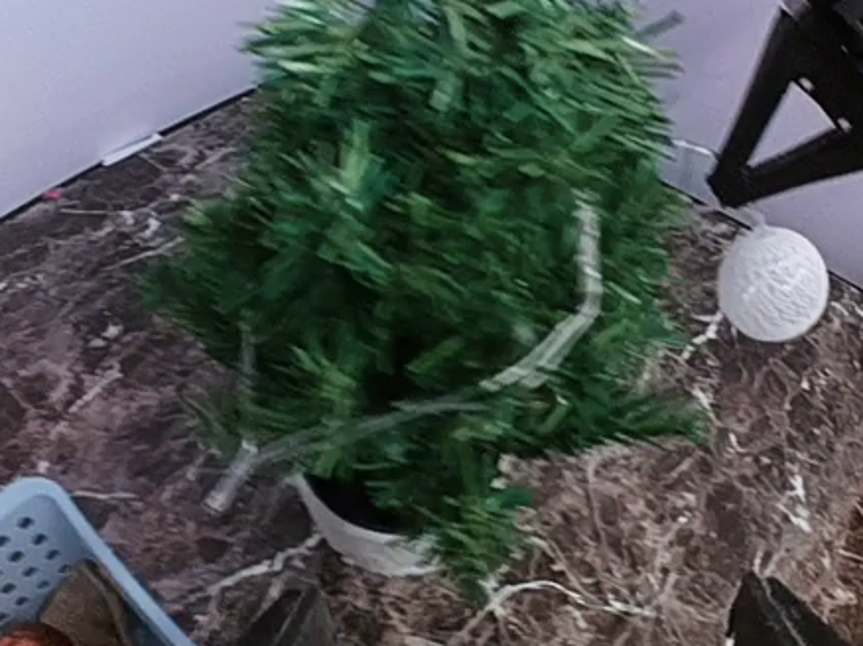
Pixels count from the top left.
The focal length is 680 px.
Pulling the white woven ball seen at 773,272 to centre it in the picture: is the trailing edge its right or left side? right
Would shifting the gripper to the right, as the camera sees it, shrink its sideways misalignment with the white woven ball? yes
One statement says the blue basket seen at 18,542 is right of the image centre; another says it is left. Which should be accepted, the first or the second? the second
